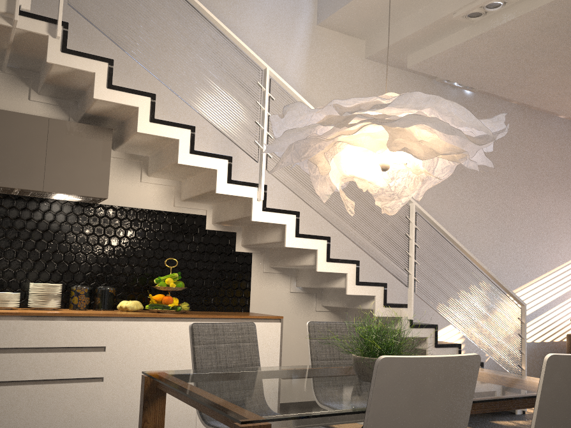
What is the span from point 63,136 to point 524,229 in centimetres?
553

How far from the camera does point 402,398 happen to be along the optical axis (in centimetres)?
168

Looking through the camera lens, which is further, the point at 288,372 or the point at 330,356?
the point at 330,356

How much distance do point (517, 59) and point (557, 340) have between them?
371 centimetres

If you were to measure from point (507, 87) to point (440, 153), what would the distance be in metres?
4.47

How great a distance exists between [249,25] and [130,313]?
290cm

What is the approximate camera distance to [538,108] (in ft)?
24.0

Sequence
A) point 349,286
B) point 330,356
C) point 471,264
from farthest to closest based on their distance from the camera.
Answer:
1. point 471,264
2. point 349,286
3. point 330,356

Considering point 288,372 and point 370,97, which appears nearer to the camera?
point 370,97

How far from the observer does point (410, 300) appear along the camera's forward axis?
476 centimetres

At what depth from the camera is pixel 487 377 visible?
2.72 metres

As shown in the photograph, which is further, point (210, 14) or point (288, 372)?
point (210, 14)

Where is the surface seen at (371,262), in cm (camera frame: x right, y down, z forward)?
(88, 50, 579)

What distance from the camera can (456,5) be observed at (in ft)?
16.2

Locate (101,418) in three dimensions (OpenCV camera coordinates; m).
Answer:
(-1.23, 1.37, 3.72)

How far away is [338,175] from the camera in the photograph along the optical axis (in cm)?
261

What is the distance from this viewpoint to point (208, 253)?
16.0 feet

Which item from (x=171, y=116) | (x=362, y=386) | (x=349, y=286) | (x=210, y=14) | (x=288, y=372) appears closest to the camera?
(x=362, y=386)

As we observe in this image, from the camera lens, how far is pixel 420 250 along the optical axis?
16.0ft

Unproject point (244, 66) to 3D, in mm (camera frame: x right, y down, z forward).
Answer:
(-303, -1073, 4154)

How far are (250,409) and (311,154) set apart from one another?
1.31 meters

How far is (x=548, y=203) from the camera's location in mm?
7357

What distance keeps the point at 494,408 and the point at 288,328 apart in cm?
313
